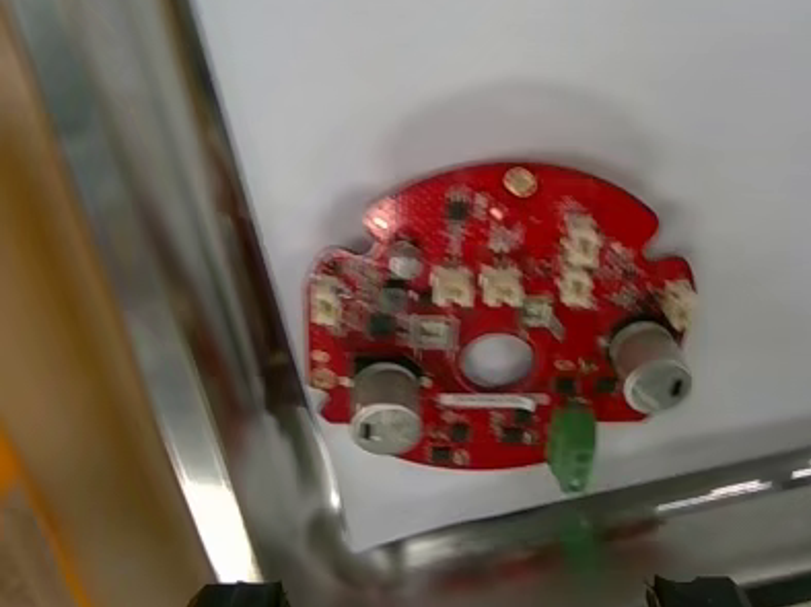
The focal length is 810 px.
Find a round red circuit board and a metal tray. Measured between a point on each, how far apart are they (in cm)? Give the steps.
Round red circuit board: pixel (464, 299), depth: about 18.2 cm
Metal tray: pixel (196, 494), depth: about 17.7 cm
Gap in the image plane: about 7.2 cm
Depth gap = 18.2 - 17.7 = 0.5 cm
Distance = sqrt(gap in the image plane^2 + depth gap^2) = sqrt(7.2^2 + 0.5^2) = 7.2 cm
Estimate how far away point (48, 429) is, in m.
0.20
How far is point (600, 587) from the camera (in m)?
0.20
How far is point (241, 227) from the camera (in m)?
0.18
